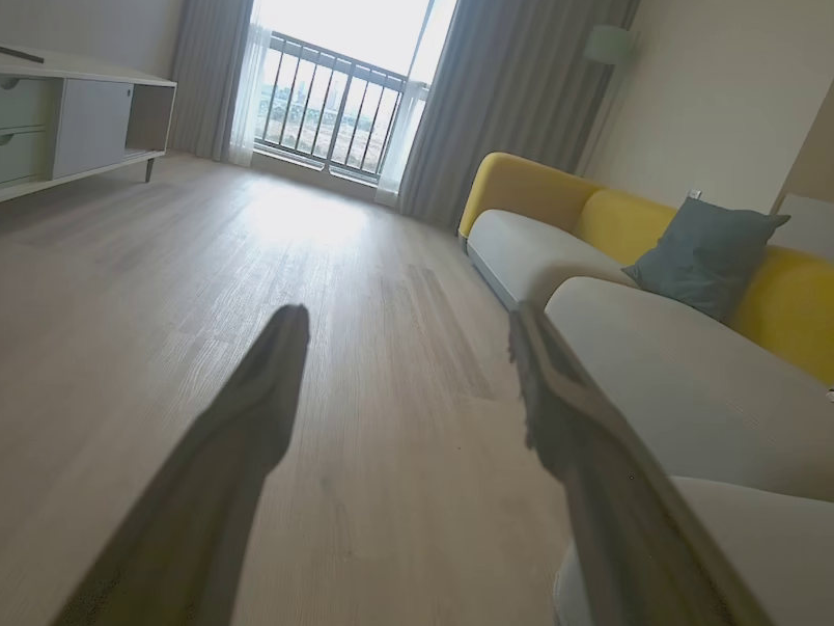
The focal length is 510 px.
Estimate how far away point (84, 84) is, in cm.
158.5
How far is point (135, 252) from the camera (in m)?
1.683
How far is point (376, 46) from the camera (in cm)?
376.1
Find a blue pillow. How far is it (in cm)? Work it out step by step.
Location: (701, 263)
Edge pixels: (669, 224), (753, 274)
Apparent size = √((753 − 669)² + (274 − 224)²) = 98 px
Physical size ≈ 36.3 cm
Depth = focal length × physical size ÷ apparent size = 510 × 36.3 ÷ 98 = 188.9 cm
